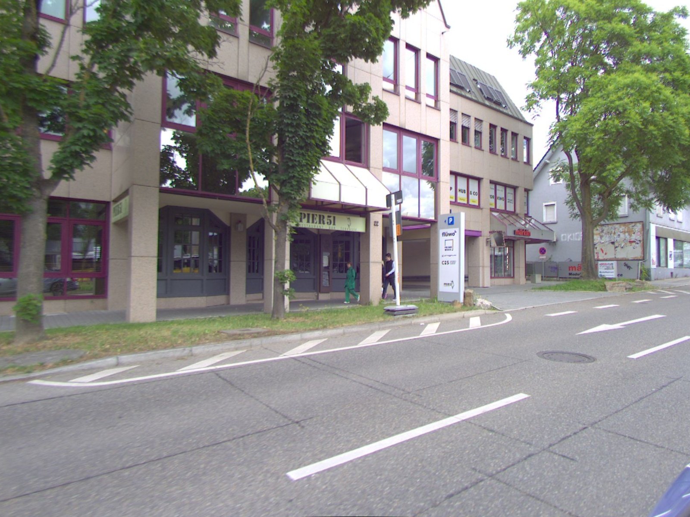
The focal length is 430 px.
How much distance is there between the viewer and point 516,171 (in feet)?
86.2

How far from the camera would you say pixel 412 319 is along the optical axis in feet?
32.4

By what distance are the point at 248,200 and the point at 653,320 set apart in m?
11.1

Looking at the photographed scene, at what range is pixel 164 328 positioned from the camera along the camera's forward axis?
27.1ft

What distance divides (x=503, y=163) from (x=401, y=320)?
62.6 ft

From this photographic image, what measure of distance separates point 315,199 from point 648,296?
13.3 metres

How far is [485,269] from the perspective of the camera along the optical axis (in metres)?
24.2

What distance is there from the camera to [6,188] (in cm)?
688

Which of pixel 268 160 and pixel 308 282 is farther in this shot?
pixel 308 282

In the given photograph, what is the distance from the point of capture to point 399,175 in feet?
52.6

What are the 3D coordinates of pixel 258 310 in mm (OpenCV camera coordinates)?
(-2552, 1496, 12852)

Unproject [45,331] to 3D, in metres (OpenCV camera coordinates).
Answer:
(-5.54, 1.31, 8.10)

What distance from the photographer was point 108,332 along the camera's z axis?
26.0ft

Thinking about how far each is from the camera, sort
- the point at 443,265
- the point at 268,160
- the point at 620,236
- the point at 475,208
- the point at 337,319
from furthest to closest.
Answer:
the point at 620,236, the point at 475,208, the point at 443,265, the point at 268,160, the point at 337,319

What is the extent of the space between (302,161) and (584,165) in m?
14.7

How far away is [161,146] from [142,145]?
1.60 feet

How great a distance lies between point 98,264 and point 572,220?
3195cm

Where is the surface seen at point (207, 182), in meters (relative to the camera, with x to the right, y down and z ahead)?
(-3.74, -1.98, 11.75)

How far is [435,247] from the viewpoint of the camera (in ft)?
57.2

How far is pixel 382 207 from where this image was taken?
14423mm

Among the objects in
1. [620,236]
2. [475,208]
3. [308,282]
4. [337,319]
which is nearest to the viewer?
[337,319]

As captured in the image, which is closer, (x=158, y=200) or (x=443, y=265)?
(x=158, y=200)

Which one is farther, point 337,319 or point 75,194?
point 75,194
